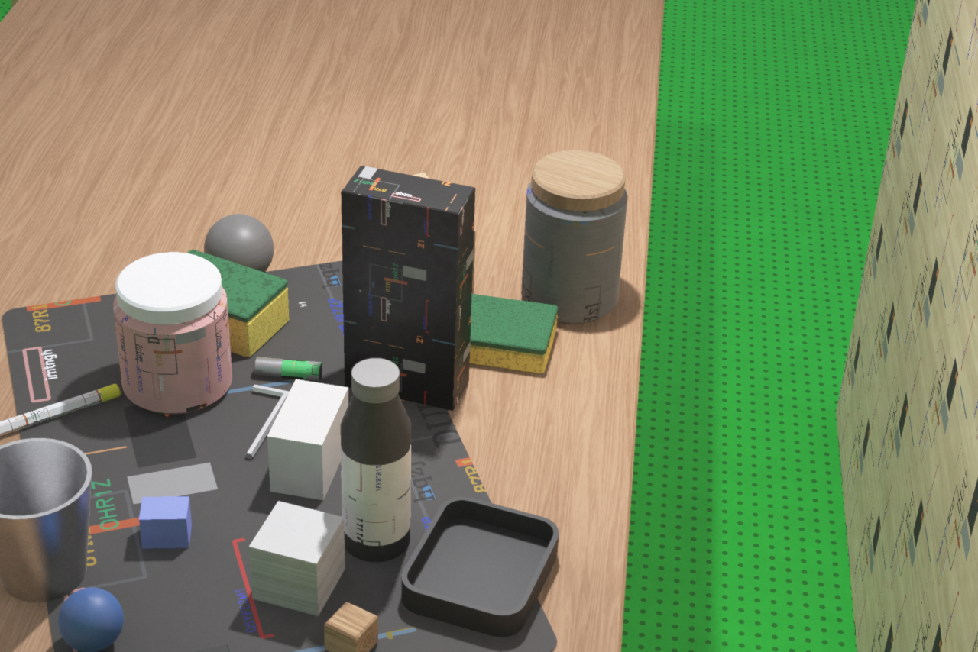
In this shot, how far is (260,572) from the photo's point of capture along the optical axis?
1.089m

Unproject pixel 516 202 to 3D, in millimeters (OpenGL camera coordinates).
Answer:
(24, 110, -1520)

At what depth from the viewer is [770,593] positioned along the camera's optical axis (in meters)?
2.085

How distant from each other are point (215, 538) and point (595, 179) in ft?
1.338

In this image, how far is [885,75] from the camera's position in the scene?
3.238 m

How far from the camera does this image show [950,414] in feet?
5.247

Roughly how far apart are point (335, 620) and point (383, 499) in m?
0.089

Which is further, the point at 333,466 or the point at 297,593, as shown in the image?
the point at 333,466

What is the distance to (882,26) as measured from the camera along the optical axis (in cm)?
341.3

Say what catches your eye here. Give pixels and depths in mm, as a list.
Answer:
- sponge (511, 333): 1314 mm
- cube (297, 558): 1071 mm

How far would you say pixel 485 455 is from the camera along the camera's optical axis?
1.232 metres

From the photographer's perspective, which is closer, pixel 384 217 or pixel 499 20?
pixel 384 217

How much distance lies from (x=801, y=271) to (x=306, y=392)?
63.07 inches

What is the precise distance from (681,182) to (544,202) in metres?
1.600

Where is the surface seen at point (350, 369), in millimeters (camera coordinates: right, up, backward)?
(-104, -32, -1278)

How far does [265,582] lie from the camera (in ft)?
3.582

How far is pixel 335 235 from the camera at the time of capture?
1465 millimetres

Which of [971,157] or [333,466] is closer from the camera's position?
[333,466]
